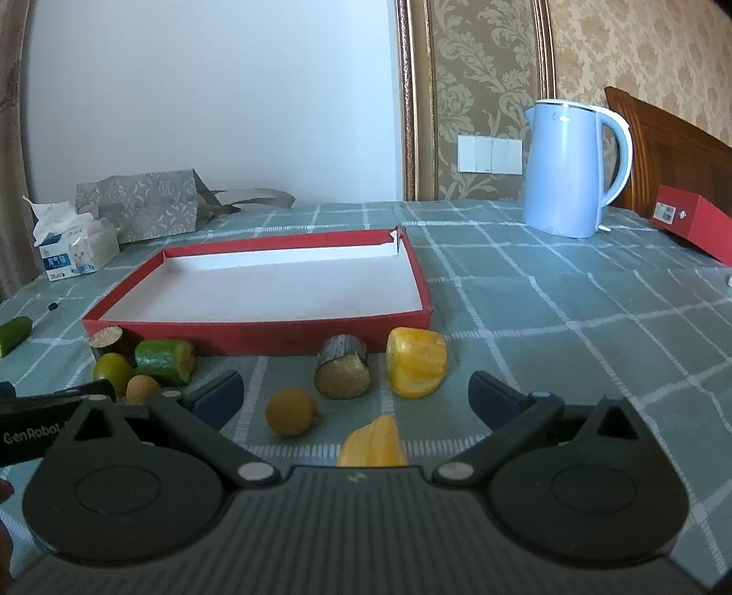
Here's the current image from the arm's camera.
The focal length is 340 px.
Prompt: What is the distance between the camera and the spot at (466, 423), in millimetres?
Response: 189 mm.

Prompt: quick check: the spot at (515, 249) or the spot at (421, 341) closer to cam?
Response: The spot at (421, 341).

Prompt: the depth at the spot at (102, 222), in millimetres?
Response: 471 mm.

Prompt: Say the depth of the spot at (570, 170). (in millimetres)
Response: 463 mm.

Prompt: What depth would a depth sensor at the camera report for the spot at (470, 423), in millimetres?
Response: 189 mm.

Prompt: Please compute the straight-line distance between the spot at (231, 9) and the spot at (515, 249). (in millimetres)
Response: 888 mm.

Prompt: Tell me how far it is between the spot at (421, 341) and the spot at (570, 170). (in millimetres)
Response: 472 mm.

Prompt: How far from the camera would you say the spot at (231, 9) is, in millimetres?
Response: 618 mm.

